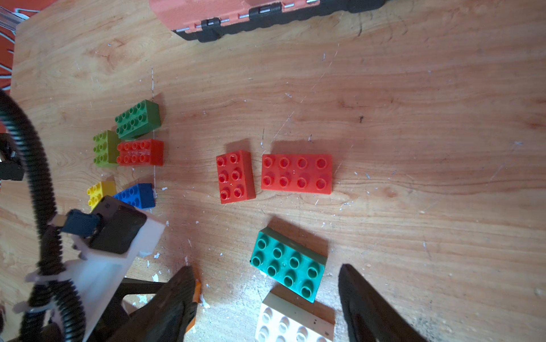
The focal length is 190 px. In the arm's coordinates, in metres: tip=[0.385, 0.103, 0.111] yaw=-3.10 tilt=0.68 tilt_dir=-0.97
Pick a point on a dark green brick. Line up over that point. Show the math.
Dark green brick: pixel (288, 265)
Spot straight below the gripper: (308, 234)
Error right in the image ≈ -0.014 m
Error up in the image ≈ -0.022 m
Image right, in the arm's axes = (cos(yaw), sin(yaw)) = (cos(-3.10), sin(-3.10)) = (-0.999, -0.042)
Image up, in the arm's axes = (-sin(yaw), cos(yaw)) = (0.042, -0.999)
Move = error right × image right + error up × image up = -0.014 × (-0.999, -0.042) + (-0.022) × (0.042, -0.999) = (0.013, 0.023) m
Target = tip + move = (0.385, 0.103) + (0.013, 0.023) = (0.398, 0.126) m
Length of the move = √(0.013² + 0.023²) = 0.026 m
Lined up to begin with (within 0.02 m)? 0.026 ≥ 0.02, so no
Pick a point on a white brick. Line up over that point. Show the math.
White brick: pixel (292, 323)
Spot straight below the gripper: (308, 234)
Error right in the image ≈ -0.011 m
Error up in the image ≈ -0.067 m
Image right, in the arm's axes = (cos(yaw), sin(yaw)) = (cos(-3.10), sin(-3.10)) = (-0.999, -0.042)
Image up, in the arm's axes = (-sin(yaw), cos(yaw)) = (0.042, -0.999)
Move = error right × image right + error up × image up = -0.011 × (-0.999, -0.042) + (-0.067) × (0.042, -0.999) = (0.008, 0.067) m
Target = tip + move = (0.385, 0.103) + (0.008, 0.067) = (0.393, 0.170) m
Length of the move = √(0.008² + 0.067²) = 0.067 m
Lined up to begin with (within 0.02 m)? 0.067 ≥ 0.02, so no
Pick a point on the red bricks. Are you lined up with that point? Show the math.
Red bricks: pixel (296, 174)
Spot straight below the gripper: (308, 234)
Error right in the image ≈ -0.005 m
Error up in the image ≈ 0.052 m
Image right, in the arm's axes = (cos(yaw), sin(yaw)) = (cos(-3.10), sin(-3.10)) = (-0.999, -0.042)
Image up, in the arm's axes = (-sin(yaw), cos(yaw)) = (0.042, -0.999)
Move = error right × image right + error up × image up = -0.005 × (-0.999, -0.042) + 0.052 × (0.042, -0.999) = (0.007, -0.052) m
Target = tip + move = (0.385, 0.103) + (0.007, -0.052) = (0.392, 0.051) m
Length of the move = √(0.007² + (-0.052)²) = 0.052 m
Lined up (within 0.02 m)? 0.052 ≥ 0.02, so no
